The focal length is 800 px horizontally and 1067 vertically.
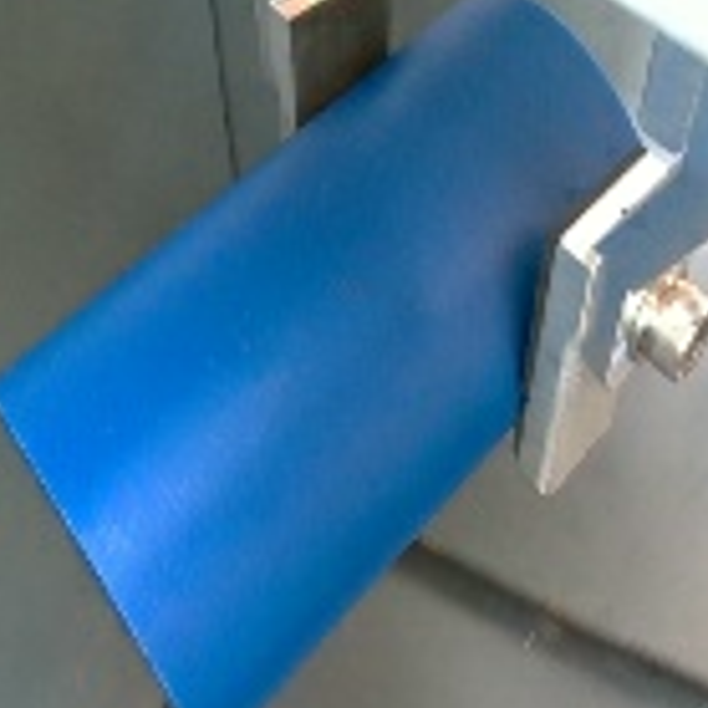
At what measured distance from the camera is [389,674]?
241 mm

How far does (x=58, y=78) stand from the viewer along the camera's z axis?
232mm

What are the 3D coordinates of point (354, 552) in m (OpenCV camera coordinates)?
(0.000, 0.025, 0.133)

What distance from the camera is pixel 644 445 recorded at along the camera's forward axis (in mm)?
239

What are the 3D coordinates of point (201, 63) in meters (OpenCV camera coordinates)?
(-0.049, -0.070, 0.270)

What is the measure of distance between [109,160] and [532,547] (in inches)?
6.06

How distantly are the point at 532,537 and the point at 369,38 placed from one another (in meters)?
0.132

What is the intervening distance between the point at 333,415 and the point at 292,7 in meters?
0.063

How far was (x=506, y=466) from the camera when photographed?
0.819 feet

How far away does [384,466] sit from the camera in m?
0.133

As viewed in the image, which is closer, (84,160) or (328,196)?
(328,196)

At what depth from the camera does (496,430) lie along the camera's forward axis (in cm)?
14.9

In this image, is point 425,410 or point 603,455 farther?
point 603,455

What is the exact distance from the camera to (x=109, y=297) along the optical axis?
0.138 meters

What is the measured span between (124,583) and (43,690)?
0.341 ft

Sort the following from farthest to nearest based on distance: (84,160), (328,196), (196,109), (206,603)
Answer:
(196,109), (84,160), (328,196), (206,603)

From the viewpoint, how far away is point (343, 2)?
16.1 cm

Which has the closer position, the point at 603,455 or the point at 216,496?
the point at 216,496

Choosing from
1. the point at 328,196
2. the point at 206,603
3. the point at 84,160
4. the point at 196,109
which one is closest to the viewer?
the point at 206,603

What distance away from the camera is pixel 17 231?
216 millimetres

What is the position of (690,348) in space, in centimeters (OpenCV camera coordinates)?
(5.1, -0.1, 12.0)

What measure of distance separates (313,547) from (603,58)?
16.9cm

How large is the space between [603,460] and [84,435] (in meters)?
0.169
